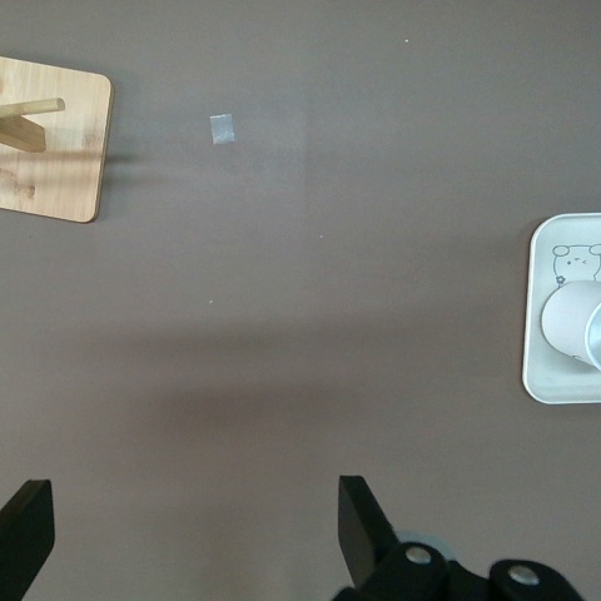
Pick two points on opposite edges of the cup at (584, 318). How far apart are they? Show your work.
Real size ≈ 8.8 cm
Endpoints: (584, 282), (584, 361)
Size in the image = 361 - 282 = 79 px
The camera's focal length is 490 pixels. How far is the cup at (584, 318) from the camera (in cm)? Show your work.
Depth = focal length × real size / size in the image = 490 × 8.8 / 79 = 54.6 cm
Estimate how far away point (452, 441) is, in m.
0.58
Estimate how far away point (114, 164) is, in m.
0.54
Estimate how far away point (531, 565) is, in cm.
9.8
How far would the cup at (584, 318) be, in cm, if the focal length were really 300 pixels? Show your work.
Depth = focal length × real size / size in the image = 300 × 8.8 / 79 = 33.4 cm
